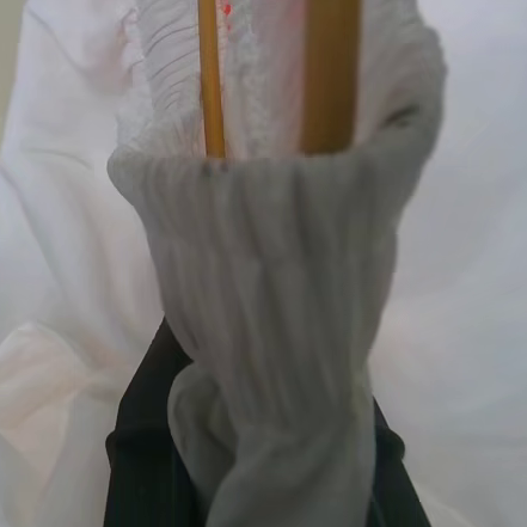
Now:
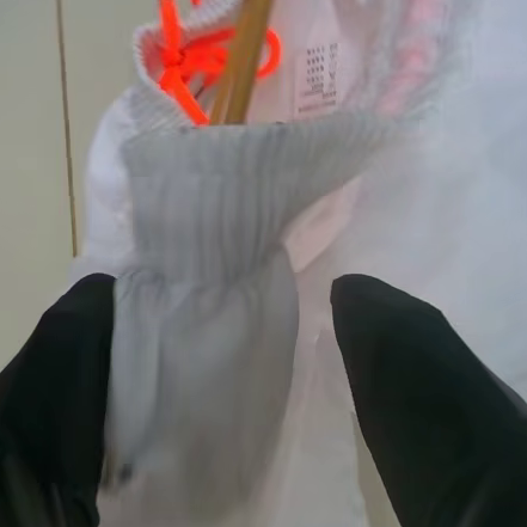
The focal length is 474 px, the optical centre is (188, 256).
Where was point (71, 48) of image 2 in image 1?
out of view
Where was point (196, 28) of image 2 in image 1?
moved
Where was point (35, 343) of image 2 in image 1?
on the gripper
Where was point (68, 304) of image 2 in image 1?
on the gripper
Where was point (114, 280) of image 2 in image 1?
on the gripper
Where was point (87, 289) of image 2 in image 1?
on the gripper
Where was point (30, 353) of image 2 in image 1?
on the gripper
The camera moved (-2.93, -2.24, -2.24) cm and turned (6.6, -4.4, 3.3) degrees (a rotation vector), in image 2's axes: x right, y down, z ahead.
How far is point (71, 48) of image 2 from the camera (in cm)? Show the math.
Match in image 1: out of view, so can't triangulate
Estimated depth ≈ 31.8 cm
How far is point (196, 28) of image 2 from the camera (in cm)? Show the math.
Match in image 1: it moved, so can't triangulate
Estimated depth ≈ 12.8 cm
